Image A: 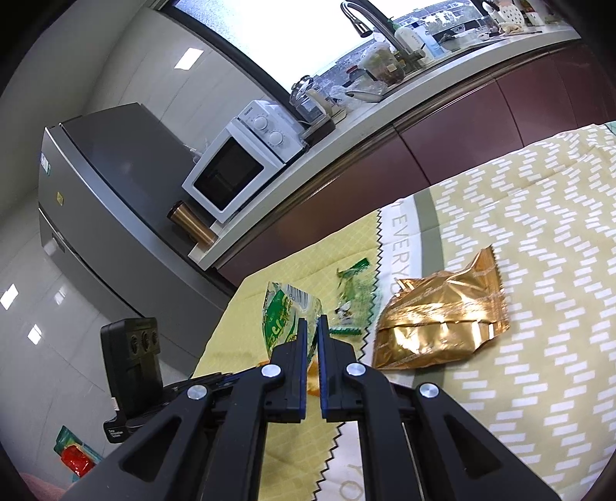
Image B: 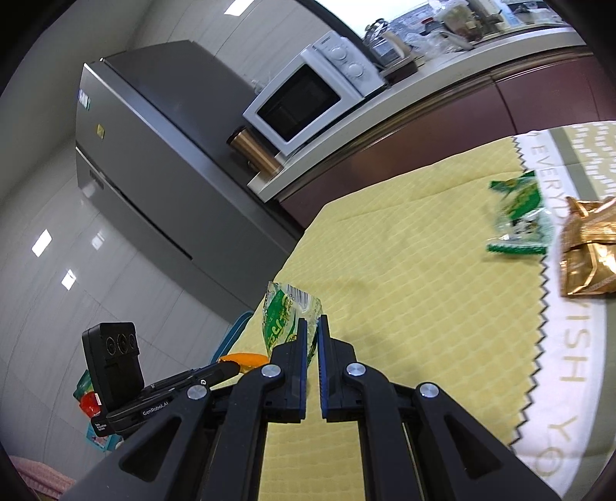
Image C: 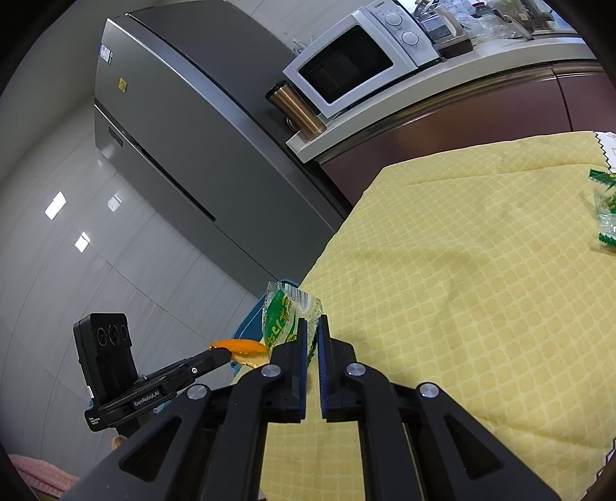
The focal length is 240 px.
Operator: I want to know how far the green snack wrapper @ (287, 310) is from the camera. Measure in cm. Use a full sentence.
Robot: The distance between the lens and the green snack wrapper @ (287, 310) is 13.9 cm.
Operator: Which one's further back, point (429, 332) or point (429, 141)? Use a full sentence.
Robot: Between point (429, 332) and point (429, 141), the object deeper in the scene is point (429, 141).
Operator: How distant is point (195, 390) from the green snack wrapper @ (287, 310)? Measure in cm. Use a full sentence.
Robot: Measured in 3D, the distance from the green snack wrapper @ (287, 310) to point (195, 390) is 8.0 cm.
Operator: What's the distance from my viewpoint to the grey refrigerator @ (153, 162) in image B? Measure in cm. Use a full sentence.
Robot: Looking through the camera, the grey refrigerator @ (153, 162) in image B is about 61.2 cm away.
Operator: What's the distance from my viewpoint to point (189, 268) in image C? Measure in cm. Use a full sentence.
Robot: From where the picture was taken, point (189, 268) in image C is about 128.3 cm away.
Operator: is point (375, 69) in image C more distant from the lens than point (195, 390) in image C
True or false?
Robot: True
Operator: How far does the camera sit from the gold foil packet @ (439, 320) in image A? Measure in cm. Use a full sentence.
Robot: Measured from the camera, the gold foil packet @ (439, 320) in image A is 13.0 cm away.
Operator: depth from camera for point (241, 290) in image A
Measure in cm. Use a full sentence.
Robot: The distance from the camera to point (241, 290) in image A is 48.8 cm.
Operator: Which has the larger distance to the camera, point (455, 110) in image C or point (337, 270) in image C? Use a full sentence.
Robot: Of point (455, 110) in image C and point (337, 270) in image C, the camera is farther from point (455, 110) in image C.
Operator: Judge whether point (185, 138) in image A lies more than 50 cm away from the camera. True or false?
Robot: True
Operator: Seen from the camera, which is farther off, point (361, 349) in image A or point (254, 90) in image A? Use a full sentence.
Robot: Of point (361, 349) in image A and point (254, 90) in image A, the more remote from the camera is point (254, 90) in image A.
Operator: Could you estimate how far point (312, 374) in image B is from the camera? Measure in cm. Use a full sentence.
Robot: Point (312, 374) in image B has a depth from the camera of 19.7 cm.
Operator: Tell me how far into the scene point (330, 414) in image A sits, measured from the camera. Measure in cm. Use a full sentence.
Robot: Measured from the camera, point (330, 414) in image A is 6.6 cm away.
